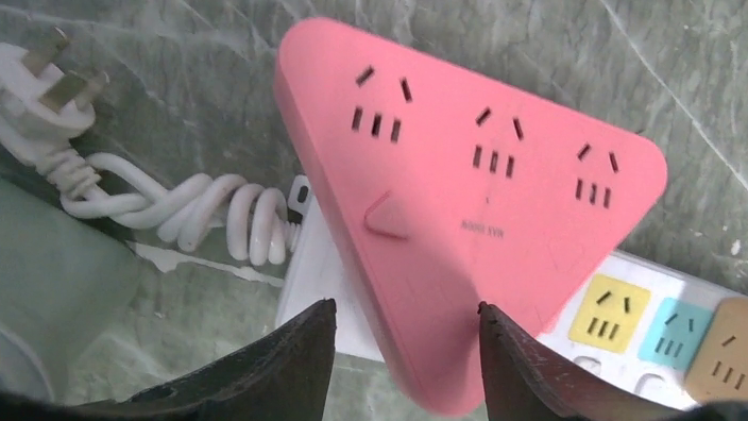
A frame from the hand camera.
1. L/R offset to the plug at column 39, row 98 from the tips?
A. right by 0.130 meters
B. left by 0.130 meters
B
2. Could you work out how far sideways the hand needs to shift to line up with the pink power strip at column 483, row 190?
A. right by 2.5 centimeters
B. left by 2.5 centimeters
A
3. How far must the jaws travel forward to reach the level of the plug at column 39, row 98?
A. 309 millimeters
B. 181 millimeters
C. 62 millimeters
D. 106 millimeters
C
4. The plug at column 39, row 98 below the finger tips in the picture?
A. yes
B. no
B
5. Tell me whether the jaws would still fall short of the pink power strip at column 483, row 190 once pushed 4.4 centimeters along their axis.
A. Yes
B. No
B
